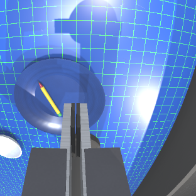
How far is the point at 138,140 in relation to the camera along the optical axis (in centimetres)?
39.4

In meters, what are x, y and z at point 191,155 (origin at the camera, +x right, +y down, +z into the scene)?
(0.199, 0.120, 0.288)

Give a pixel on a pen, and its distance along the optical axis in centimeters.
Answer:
[49,100], 29.0 centimeters

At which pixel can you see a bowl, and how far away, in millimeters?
[5,146], 374 millimeters

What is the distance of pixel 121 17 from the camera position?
0.231m

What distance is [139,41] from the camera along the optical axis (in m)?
0.255

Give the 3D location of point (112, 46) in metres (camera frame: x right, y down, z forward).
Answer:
(0.025, -0.084, 0.257)

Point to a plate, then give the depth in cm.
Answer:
[61,91], 29.2 cm

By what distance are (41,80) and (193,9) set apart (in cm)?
30.6

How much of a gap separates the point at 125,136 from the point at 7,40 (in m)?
0.325

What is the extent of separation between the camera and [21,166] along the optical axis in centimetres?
43.5

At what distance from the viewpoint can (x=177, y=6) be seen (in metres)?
0.222

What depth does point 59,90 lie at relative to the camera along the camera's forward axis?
0.290m

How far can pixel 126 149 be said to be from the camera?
1.351ft

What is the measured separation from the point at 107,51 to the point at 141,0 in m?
0.102

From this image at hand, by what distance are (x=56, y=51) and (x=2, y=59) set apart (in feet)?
0.336

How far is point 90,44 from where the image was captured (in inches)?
9.90
